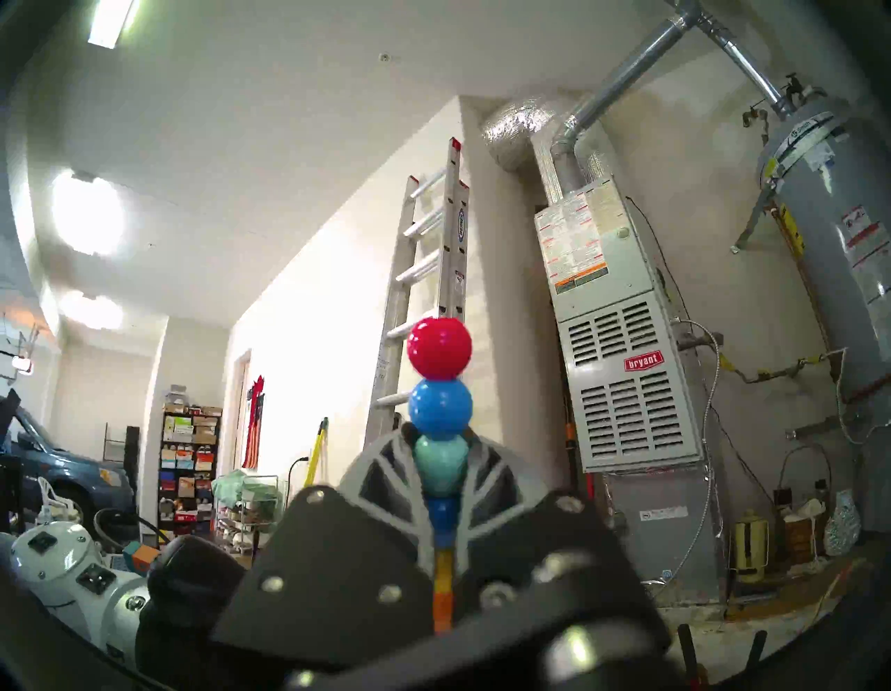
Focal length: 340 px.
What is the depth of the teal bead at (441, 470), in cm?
10.3
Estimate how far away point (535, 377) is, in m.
1.548
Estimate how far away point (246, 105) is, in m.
1.899
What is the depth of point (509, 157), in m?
2.023
